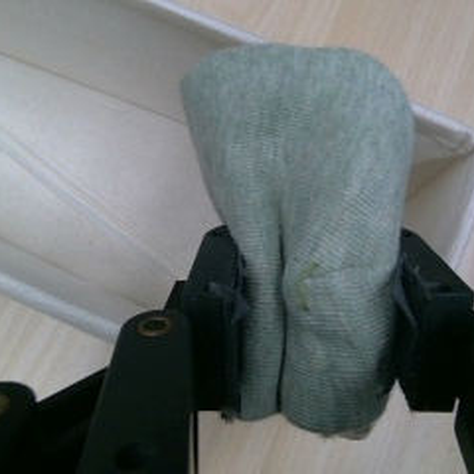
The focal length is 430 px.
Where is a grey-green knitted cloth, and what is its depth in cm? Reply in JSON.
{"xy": [301, 113], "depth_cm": 8.7}
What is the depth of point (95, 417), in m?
0.052
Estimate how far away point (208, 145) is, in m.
0.092
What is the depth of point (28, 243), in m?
0.225
